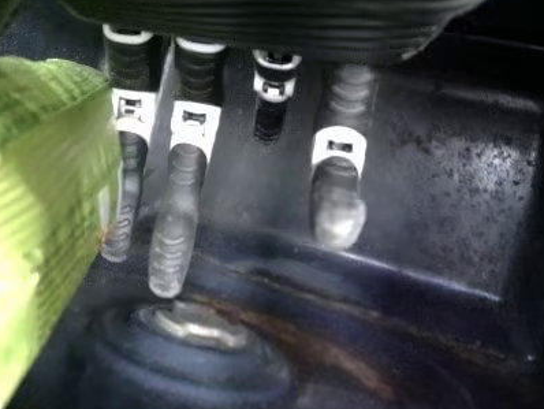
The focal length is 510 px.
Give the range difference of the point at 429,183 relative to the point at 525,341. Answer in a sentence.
From the viewpoint, the point at 429,183 is farther than the point at 525,341 by approximately 52 mm.

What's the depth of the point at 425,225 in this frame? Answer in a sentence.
The point at 425,225 appears at a camera distance of 322 mm.

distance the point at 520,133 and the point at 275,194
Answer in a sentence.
The direct distance between the point at 520,133 and the point at 275,194 works out to 169 mm.

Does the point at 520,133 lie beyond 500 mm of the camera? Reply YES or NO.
NO.

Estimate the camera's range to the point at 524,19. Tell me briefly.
The point at 524,19 sits 265 mm from the camera.

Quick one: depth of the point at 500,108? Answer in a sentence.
Measured from the camera, the point at 500,108 is 307 mm away.

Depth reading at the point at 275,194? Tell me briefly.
The depth of the point at 275,194 is 358 mm.

